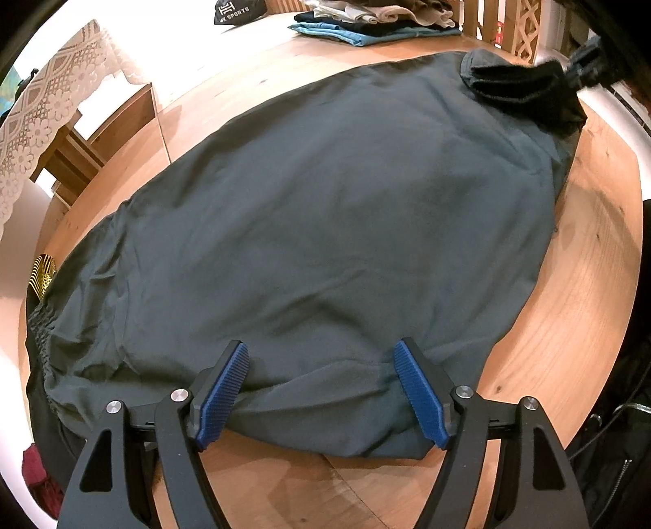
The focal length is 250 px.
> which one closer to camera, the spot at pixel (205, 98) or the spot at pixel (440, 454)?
the spot at pixel (440, 454)
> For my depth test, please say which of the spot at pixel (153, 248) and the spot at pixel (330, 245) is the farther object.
The spot at pixel (153, 248) sits farther back.
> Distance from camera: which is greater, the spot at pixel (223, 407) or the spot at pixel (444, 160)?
The spot at pixel (444, 160) sits farther back.
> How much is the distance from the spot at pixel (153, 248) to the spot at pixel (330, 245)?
Around 0.144 metres.
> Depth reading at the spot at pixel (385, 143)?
Estimated at 0.163 metres.
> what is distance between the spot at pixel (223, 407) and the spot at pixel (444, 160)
It's about 0.196 metres.
